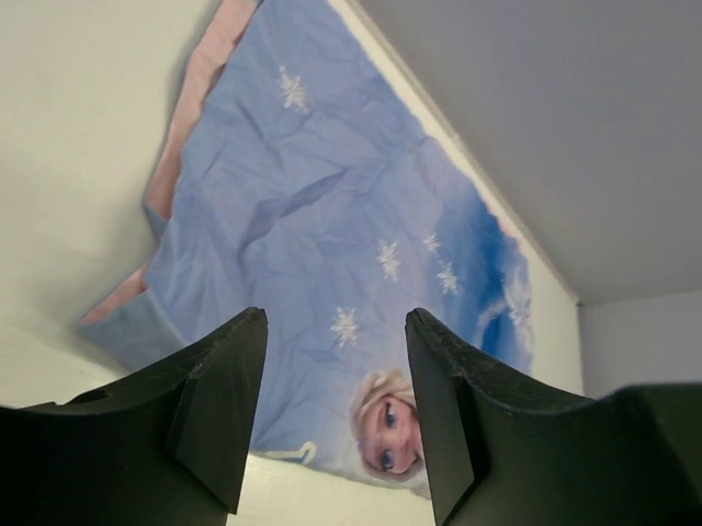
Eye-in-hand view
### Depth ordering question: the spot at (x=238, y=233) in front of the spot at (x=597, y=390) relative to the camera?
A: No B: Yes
B

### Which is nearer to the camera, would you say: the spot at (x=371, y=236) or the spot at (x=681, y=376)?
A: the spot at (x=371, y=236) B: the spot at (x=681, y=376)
A

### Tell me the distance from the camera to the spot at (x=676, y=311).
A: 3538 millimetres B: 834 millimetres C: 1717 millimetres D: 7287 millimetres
B

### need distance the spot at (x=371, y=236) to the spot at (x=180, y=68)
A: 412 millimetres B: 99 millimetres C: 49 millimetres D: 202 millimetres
D

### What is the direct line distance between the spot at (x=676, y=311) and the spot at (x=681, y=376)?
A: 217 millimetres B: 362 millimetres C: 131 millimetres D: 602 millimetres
C

